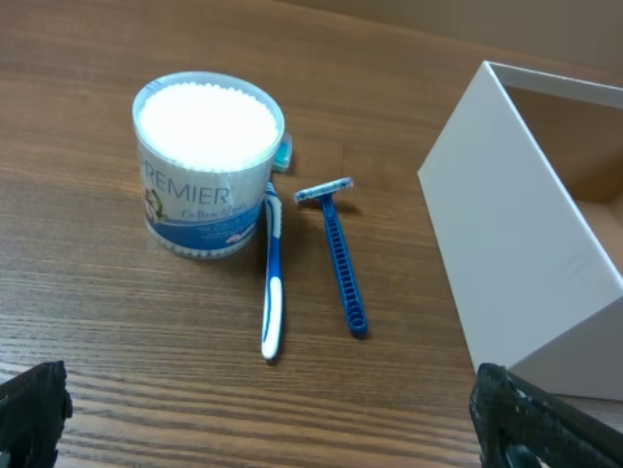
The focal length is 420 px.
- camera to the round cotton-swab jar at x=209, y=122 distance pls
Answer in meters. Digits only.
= 0.220
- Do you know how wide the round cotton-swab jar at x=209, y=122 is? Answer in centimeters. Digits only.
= 6.7
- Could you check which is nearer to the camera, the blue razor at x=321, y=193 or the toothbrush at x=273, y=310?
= toothbrush
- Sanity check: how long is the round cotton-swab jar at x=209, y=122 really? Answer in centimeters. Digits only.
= 10.7
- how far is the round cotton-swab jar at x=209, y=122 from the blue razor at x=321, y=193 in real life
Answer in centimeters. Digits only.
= 10.6
